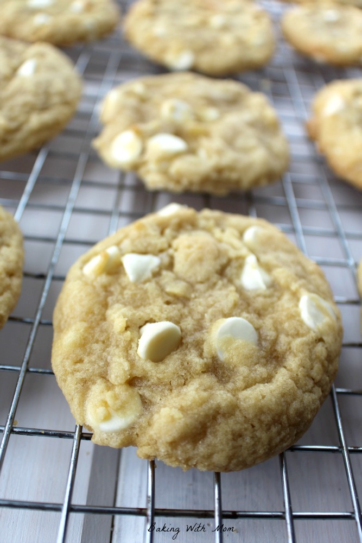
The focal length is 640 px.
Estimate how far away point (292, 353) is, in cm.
15.5
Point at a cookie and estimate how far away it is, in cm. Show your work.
Location: (197, 339)
Edges: (54, 328), (338, 349)
Apparent span = √((338 - 54)² + (349 - 328)²) = 285 px
Real span ≈ 6.9 cm
Depth = focal length × real span / apparent span = 640 × 6.9 / 285 = 15.5 cm
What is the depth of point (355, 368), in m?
0.18
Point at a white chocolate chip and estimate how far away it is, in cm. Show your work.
Location: (114, 413)
Edges: (88, 423), (140, 399)
Apparent span = √((140 - 88)² + (423 - 399)²) = 57 px
Real span ≈ 1.3 cm
Depth = focal length × real span / apparent span = 640 × 1.3 / 57 = 14.6 cm
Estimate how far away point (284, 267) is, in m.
0.17
